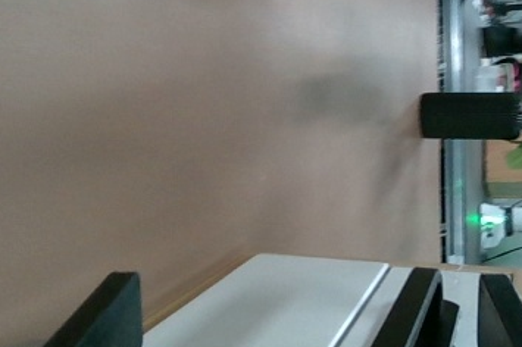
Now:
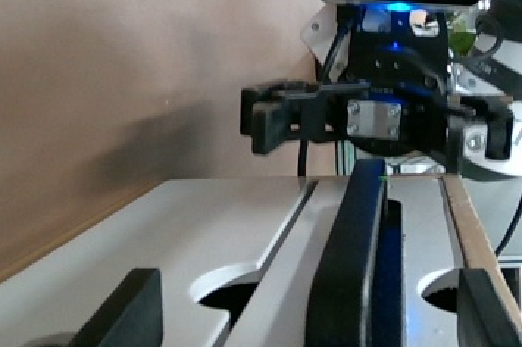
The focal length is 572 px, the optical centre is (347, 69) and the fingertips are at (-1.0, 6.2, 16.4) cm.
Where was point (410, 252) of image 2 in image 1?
out of view
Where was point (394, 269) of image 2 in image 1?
out of view
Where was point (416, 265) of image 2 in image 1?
out of view
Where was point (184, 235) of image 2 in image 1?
[258, 323]
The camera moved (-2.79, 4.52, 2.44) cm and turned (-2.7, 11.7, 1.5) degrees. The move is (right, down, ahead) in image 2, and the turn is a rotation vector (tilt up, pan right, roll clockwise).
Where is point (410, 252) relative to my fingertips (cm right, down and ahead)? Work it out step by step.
Same point in image 1: out of view, so can't triangulate
Depth: about 23.9 cm
Right of the camera = (x - centre x) * depth / focal length = (410 - 347) * 23.9 / 572 = 2.6 cm
Down from the camera = (y - centre y) * depth / focal length = (252 - 69) * 23.9 / 572 = 7.6 cm
Offset = (right, down, depth) - fingertips = (2.6, 7.6, 23.9) - (-1.0, 6.2, 16.4) = (3.6, 1.4, 7.5) cm
Between the fingers? no
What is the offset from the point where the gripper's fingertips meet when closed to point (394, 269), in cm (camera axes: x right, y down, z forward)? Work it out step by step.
Same point in image 1: out of view, so can't triangulate
Depth: about 19.4 cm
Right of the camera = (x - centre x) * depth / focal length = (394 - 347) * 19.4 / 572 = 1.6 cm
Down from the camera = (y - centre y) * depth / focal length = (269 - 69) * 19.4 / 572 = 6.8 cm
Offset = (right, down, depth) - fingertips = (1.6, 6.8, 19.4) - (-1.0, 6.2, 16.4) = (2.6, 0.6, 3.0) cm
Between the fingers? no
